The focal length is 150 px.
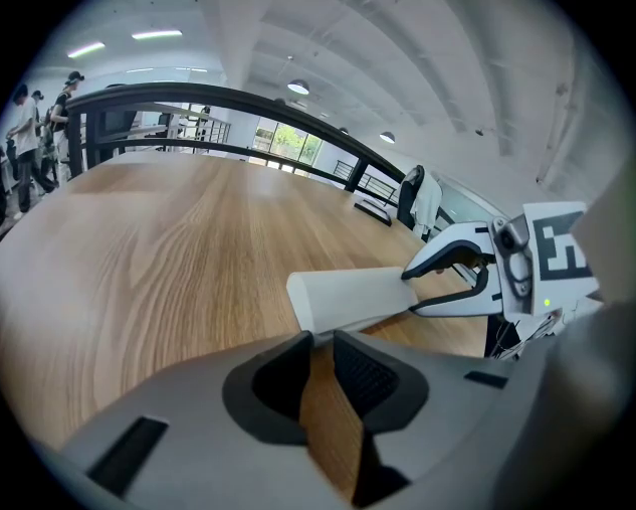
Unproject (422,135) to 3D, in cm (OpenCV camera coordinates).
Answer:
(325.7, -375.2, 346.7)

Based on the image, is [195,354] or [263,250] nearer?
[195,354]

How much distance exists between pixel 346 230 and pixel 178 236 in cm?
27.6

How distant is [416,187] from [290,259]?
974mm

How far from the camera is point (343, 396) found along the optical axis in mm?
81

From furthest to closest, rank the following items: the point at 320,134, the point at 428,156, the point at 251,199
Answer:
the point at 428,156 → the point at 320,134 → the point at 251,199

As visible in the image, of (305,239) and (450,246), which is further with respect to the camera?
(305,239)

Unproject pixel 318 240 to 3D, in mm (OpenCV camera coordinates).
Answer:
(0, -22, 231)

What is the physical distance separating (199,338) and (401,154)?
241.27 inches

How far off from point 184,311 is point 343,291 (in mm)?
127

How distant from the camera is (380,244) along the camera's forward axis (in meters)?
0.329

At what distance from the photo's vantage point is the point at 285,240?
19.9 centimetres

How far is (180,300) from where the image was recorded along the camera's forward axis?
0.288ft

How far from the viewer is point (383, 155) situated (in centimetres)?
471.4

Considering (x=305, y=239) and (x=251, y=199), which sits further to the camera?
(x=251, y=199)

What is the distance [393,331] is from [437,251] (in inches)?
4.01

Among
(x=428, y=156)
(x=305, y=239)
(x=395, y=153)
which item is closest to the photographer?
(x=305, y=239)

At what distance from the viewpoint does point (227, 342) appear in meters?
0.084

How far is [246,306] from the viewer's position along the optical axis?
4.35 inches

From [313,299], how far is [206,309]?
0.267ft

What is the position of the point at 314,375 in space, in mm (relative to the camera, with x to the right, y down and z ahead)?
(-2, 84, 89)

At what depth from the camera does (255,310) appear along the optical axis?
11.1 centimetres

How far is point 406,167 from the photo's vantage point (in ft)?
13.953
